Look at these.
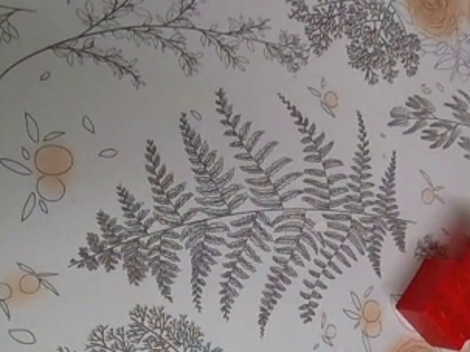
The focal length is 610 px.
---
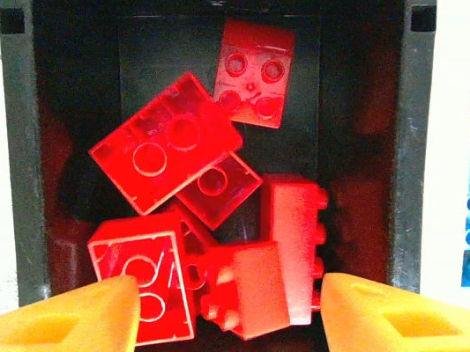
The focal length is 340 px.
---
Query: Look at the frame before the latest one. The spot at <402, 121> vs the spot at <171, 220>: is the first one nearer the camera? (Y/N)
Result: N
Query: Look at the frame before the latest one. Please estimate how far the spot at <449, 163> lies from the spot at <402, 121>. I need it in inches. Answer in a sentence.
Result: distance from the spot at <449, 163> to the spot at <402, 121> is roughly 1.5 inches
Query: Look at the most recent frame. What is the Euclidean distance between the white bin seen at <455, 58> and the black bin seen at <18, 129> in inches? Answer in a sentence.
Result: Measured point to point, the white bin seen at <455, 58> and the black bin seen at <18, 129> are 4.9 inches apart.
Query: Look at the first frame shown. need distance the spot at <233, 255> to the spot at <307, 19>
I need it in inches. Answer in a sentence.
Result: The Euclidean distance from the spot at <233, 255> to the spot at <307, 19> measures 4.4 inches.
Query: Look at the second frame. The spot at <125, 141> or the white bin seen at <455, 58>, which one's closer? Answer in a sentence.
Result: Between the white bin seen at <455, 58> and the spot at <125, 141>, the one closer to the camera is the white bin seen at <455, 58>.
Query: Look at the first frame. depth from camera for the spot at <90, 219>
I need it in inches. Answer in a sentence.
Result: By my estimate, the spot at <90, 219> is 8.7 inches from the camera.
